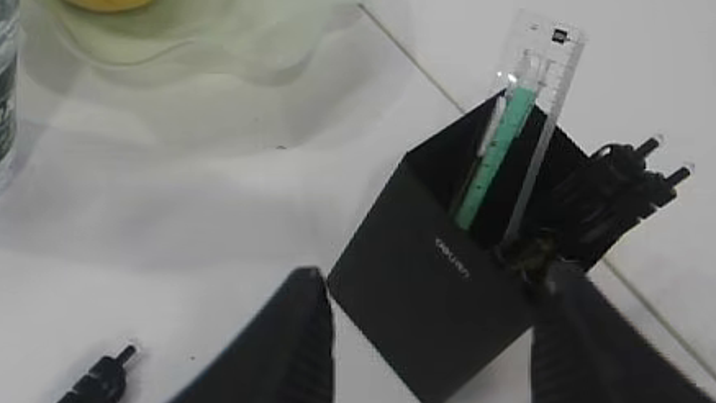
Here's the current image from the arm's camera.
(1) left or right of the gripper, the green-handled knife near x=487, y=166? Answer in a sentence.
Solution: To line up with the green-handled knife near x=487, y=166, the gripper must shift right.
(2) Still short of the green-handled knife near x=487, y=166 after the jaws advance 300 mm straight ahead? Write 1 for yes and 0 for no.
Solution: 0
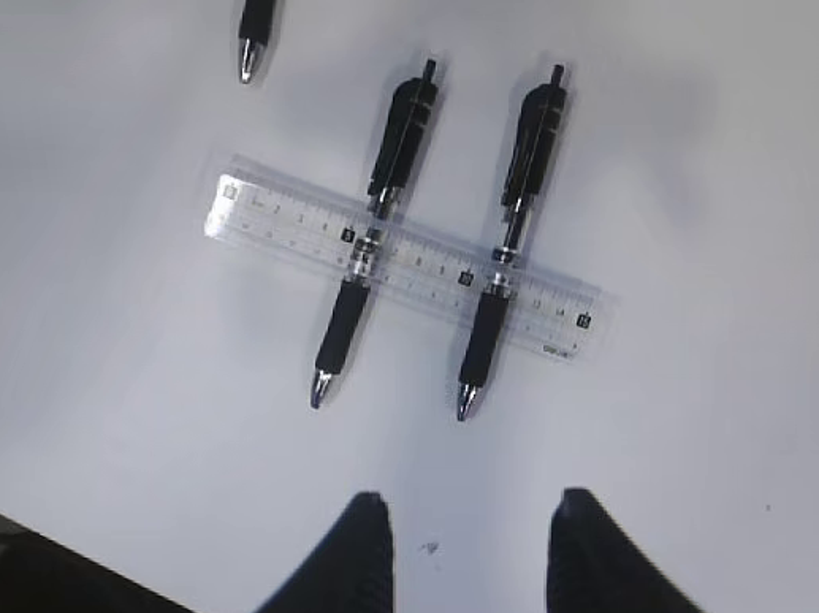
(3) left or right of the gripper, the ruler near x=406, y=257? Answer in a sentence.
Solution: To line up with the ruler near x=406, y=257, the gripper must shift left.
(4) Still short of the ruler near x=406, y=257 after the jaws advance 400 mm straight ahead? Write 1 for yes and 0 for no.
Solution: 0
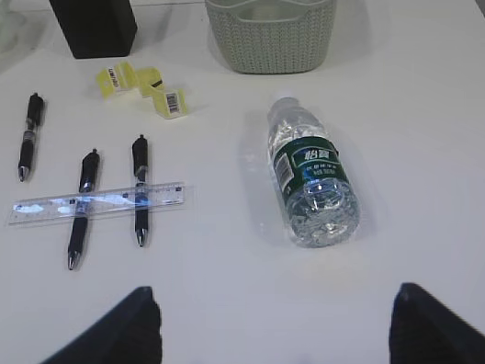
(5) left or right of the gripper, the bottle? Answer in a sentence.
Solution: To line up with the bottle, the gripper must shift right.
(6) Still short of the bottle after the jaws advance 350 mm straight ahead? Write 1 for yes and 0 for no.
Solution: 0
